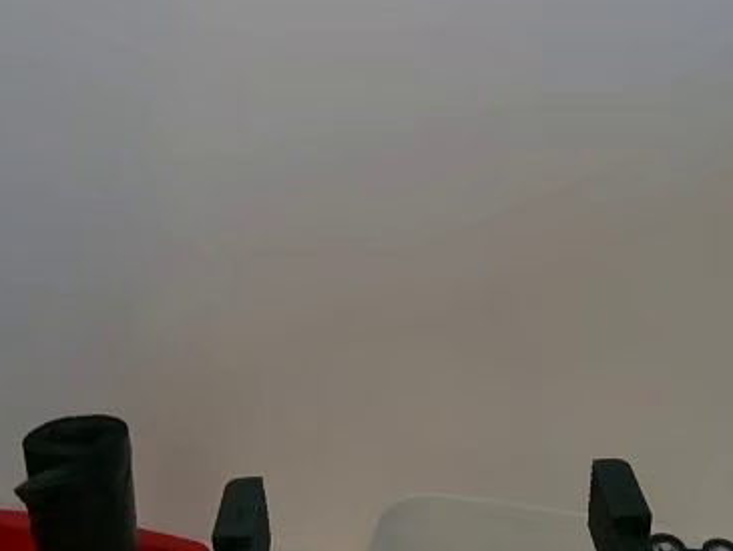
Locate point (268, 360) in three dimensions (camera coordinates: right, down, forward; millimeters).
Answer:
(-63, 55, 520)

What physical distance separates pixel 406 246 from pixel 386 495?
0.174 m

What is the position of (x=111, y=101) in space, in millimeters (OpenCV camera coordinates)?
(-156, -107, 490)

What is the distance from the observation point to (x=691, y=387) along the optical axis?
0.466 meters

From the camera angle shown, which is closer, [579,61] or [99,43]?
[579,61]

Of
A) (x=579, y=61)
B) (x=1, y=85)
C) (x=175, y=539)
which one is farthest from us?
(x=1, y=85)

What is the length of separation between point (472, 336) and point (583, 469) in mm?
112

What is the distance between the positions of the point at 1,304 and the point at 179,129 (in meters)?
0.182

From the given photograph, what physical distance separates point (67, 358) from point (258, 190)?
18.6 centimetres

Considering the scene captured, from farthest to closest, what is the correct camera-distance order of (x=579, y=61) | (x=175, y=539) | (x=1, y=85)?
(x=1, y=85), (x=175, y=539), (x=579, y=61)

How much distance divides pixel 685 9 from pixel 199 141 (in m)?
0.289

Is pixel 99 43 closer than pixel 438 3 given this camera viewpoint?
No

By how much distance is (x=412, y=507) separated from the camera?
1.403ft

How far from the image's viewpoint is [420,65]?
44.5 centimetres

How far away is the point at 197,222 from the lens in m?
0.501

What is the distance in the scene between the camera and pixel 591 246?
45.4cm

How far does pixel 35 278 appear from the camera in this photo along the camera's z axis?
1.759ft

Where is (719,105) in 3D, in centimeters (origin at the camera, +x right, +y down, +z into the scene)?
(19.2, -9.2, 41.6)

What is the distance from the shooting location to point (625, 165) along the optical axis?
43.7 centimetres

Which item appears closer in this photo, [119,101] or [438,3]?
[438,3]

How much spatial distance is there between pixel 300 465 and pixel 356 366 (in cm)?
8.5

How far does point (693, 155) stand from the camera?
1.401 ft

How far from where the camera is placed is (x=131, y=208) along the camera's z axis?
0.508 metres
